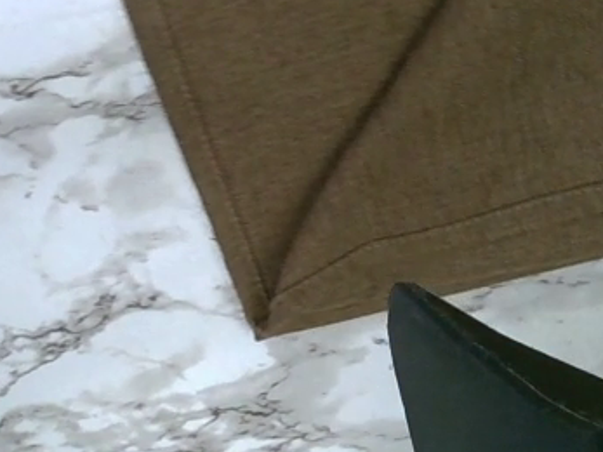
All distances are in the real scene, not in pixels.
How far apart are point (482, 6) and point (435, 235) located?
0.09 m

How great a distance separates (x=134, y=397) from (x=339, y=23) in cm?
19.2

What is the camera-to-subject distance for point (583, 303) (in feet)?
0.94

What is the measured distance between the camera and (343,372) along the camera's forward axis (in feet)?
1.00

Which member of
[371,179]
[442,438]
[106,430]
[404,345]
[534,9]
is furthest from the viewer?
[106,430]

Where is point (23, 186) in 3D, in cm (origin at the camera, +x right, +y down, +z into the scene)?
(-11.4, -1.6, 26.7)

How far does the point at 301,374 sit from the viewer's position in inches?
12.06

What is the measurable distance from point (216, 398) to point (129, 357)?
0.04m

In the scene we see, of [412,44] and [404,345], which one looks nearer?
[404,345]

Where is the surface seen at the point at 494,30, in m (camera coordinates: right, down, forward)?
(0.063, -0.064, 0.231)

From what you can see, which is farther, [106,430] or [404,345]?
[106,430]

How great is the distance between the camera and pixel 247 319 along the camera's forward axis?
29.0cm

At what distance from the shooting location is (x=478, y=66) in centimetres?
23.8

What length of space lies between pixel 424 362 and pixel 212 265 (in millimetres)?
166

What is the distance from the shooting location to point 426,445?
0.418 feet

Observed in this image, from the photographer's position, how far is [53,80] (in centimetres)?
24.8

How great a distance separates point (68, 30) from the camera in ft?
0.79

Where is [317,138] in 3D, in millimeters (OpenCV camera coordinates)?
(5, -32, 254)

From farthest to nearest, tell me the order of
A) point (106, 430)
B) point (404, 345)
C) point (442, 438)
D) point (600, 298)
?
1. point (106, 430)
2. point (600, 298)
3. point (404, 345)
4. point (442, 438)

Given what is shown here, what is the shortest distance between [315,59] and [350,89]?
1.6 centimetres

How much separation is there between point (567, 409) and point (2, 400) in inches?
11.78

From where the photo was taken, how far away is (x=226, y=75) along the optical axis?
0.24m
